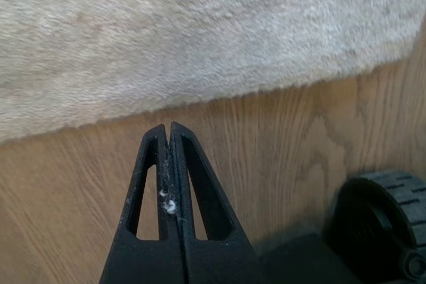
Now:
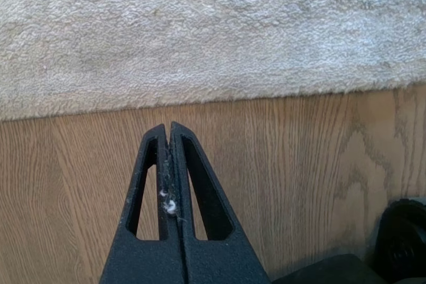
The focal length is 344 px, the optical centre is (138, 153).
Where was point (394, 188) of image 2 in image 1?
[352, 163]
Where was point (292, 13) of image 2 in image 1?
[247, 2]
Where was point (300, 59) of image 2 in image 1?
[259, 54]
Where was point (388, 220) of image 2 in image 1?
[347, 196]
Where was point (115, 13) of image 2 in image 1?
[27, 23]
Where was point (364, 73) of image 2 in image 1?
[329, 63]
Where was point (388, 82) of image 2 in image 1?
[353, 70]
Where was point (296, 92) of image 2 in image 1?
[256, 91]
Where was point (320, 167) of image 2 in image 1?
[281, 156]
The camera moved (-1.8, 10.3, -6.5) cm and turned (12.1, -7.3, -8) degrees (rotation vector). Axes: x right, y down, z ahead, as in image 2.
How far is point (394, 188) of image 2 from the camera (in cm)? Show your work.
In image 1: (352, 163)
Lens distortion: small
With the camera's turn undone = (352, 163) rotated by (-12.1, 7.3, 8) degrees = (420, 280)
Shift in y = 280 - 188 = 92 px
Pixels from centre = 280 - 153 = 127 px
Depth = (focal length * move down - pixels from centre * move ahead) / shift = (344 * 10.3 - 127 * (-6.5)) / 92 = (3543.2 - (-825.5)) / 92 = 4368.7 / 92 = 47.5 cm
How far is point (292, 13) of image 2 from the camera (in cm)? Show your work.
In image 1: (247, 2)
Lens distortion: small
With the camera's turn undone = (247, 2) rotated by (-12.1, 7.3, 8) degrees = (304, 96)
Shift in y = 96 - 13 = 83 px
Pixels from centre = 96 - 153 = -57 px
Depth = (focal length * move down - pixels from centre * move ahead) / shift = (344 * 10.3 - (-57) * (-6.5)) / 83 = (3543.2 - 370.5) / 83 = 3172.7 / 83 = 38.2 cm
